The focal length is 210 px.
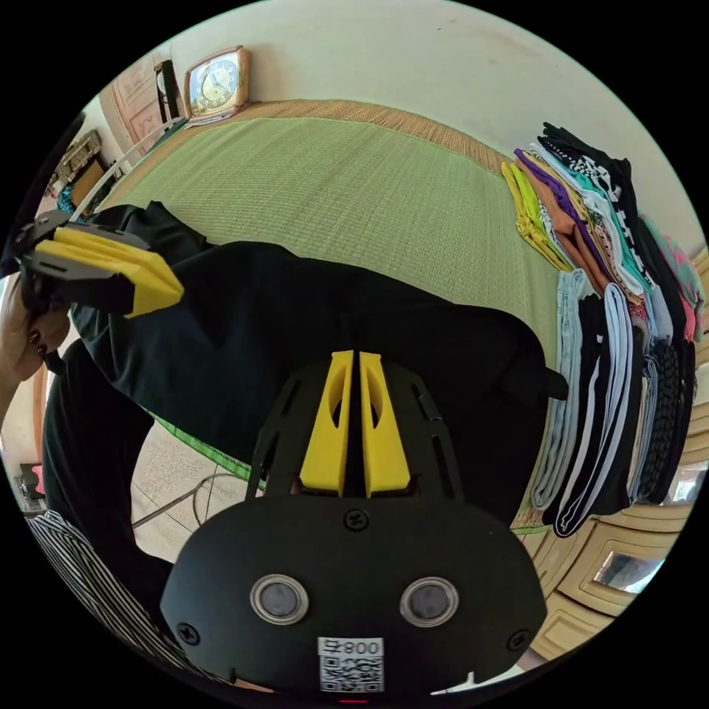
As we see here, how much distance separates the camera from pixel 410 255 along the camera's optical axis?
24.3 cm

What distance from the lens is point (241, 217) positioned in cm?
22.2

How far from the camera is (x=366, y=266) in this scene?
0.230 metres

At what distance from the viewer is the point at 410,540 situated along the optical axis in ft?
0.129

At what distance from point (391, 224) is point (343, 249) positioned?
0.280 feet

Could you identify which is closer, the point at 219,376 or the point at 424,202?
the point at 219,376

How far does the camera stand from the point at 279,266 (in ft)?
0.637

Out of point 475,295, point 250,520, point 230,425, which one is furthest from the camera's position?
point 475,295

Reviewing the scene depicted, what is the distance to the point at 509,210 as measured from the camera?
12.26 inches

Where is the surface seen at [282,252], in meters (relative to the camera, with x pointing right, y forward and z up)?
(-0.082, 0.203, 0.116)

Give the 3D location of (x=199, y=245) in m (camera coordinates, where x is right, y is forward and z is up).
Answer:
(-0.201, 0.198, 0.145)

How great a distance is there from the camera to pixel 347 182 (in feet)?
0.853

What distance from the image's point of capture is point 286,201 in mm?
237

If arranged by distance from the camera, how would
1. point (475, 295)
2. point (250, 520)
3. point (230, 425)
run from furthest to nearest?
point (475, 295), point (230, 425), point (250, 520)

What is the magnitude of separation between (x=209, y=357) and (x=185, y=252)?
0.150m

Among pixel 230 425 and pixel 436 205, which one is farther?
pixel 436 205

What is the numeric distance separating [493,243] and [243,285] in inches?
14.92

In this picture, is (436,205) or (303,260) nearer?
(303,260)

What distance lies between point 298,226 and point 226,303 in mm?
136

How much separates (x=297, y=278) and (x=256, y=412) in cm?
13.6

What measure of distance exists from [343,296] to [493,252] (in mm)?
269

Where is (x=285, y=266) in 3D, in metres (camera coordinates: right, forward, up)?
(-0.074, 0.196, 0.095)

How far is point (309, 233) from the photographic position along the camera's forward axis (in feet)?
0.755
